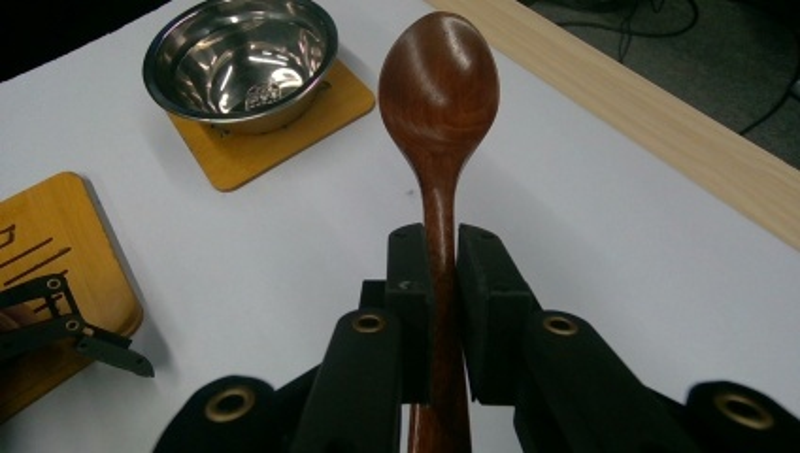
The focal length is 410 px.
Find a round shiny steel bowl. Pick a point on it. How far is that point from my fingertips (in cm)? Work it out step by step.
Where the fingertips would meet: at (432, 250), depth ≈ 11.2 cm
Round shiny steel bowl: at (240, 57), depth ≈ 33.4 cm
Ahead = object depth - fingertip depth = 33.4 - 11.2 = 22.2 cm
Right of the fingertips ≈ -13.9 cm
Down from the fingertips ≈ -14.5 cm
Total distance = √(ahead² + right² + down²) = √(22.2² + (-13.9)² + (-14.5)²) = 29.9 cm
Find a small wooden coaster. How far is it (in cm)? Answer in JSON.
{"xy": [234, 155], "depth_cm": 30.3}
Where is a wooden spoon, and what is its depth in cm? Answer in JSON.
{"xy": [436, 85], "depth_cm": 11.1}
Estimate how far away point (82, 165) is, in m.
0.31
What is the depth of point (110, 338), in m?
0.21
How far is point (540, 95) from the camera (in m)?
0.33
